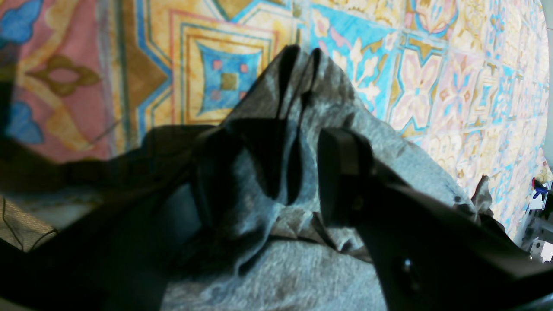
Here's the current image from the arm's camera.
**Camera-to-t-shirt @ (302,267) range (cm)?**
13.6

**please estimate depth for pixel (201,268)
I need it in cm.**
10.2

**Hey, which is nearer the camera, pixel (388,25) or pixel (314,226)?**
pixel (314,226)

